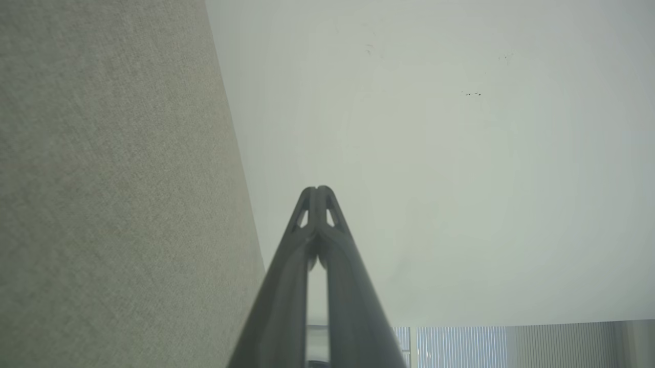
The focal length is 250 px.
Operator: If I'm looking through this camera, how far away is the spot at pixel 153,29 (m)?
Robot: 0.186
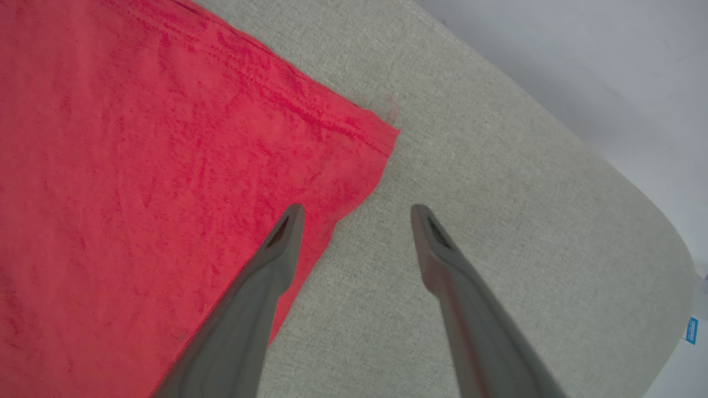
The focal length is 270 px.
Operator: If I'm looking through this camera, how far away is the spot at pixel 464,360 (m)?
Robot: 0.063
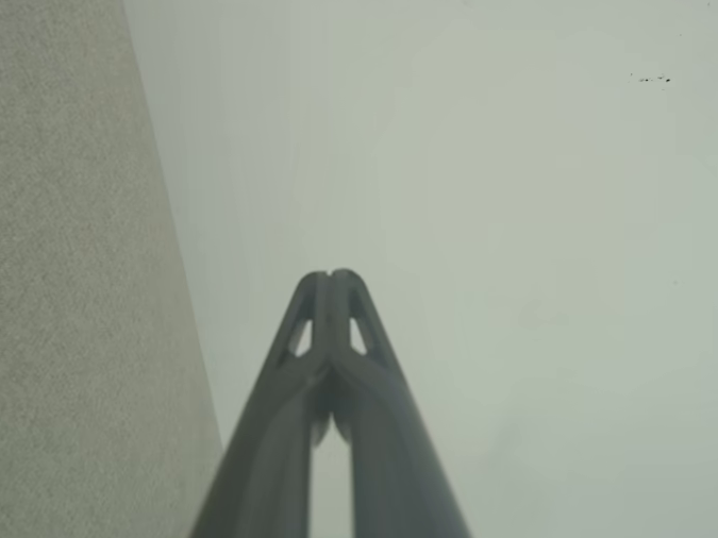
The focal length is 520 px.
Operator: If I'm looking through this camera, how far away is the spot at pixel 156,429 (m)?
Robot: 0.347
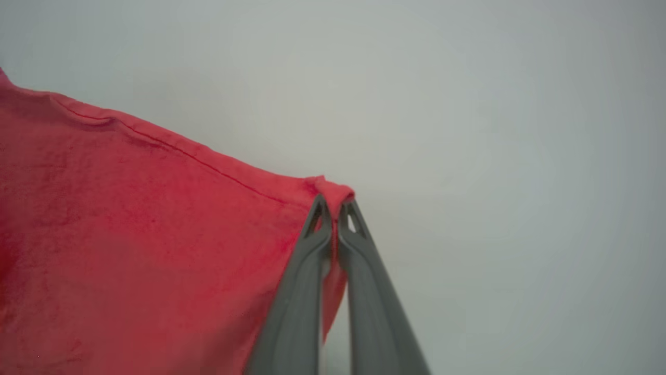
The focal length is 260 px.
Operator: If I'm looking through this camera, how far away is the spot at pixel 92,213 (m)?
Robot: 0.205
